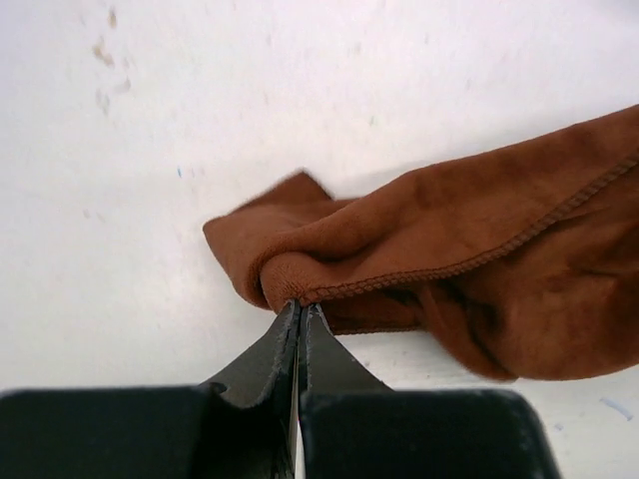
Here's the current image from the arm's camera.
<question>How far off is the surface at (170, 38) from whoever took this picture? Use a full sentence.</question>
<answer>From the lens, the surface at (170, 38) is about 32.6 centimetres away.</answer>
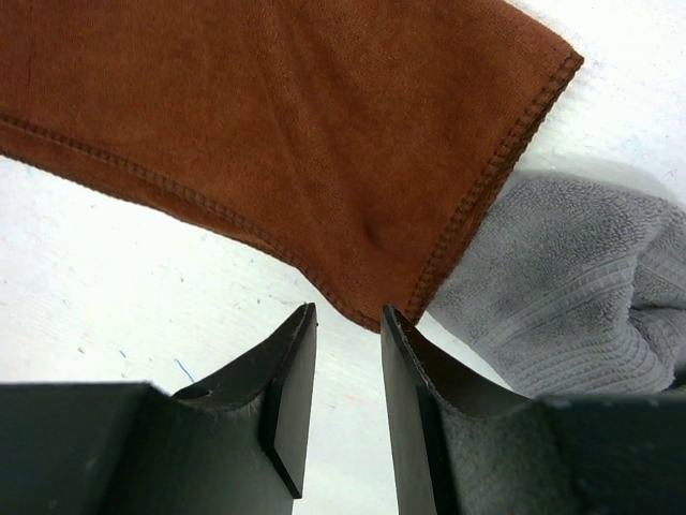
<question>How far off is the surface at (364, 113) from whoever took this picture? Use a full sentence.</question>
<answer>From the lens, the surface at (364, 113) is about 17.8 centimetres away.</answer>
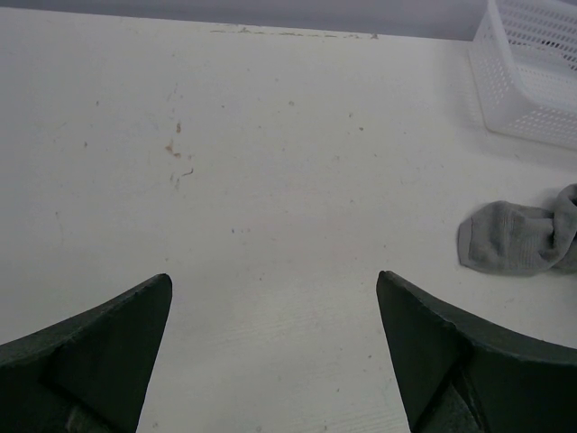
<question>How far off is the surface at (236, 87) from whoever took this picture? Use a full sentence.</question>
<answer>From the lens, the surface at (236, 87) is about 49.3 centimetres away.</answer>
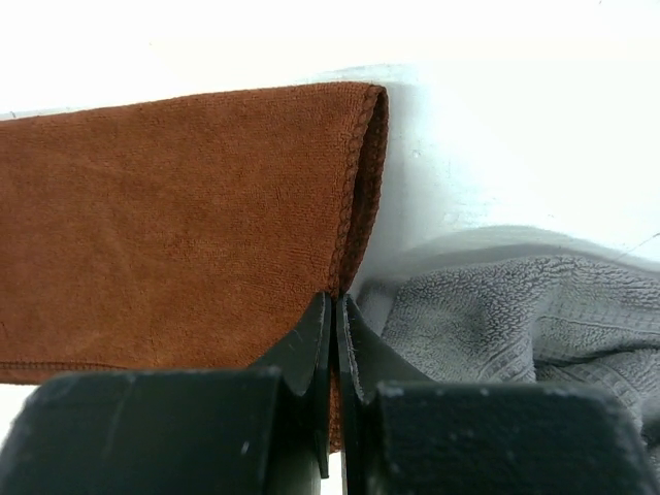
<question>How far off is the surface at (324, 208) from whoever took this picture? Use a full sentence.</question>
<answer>From the lens, the surface at (324, 208) is about 15.5 centimetres away.</answer>
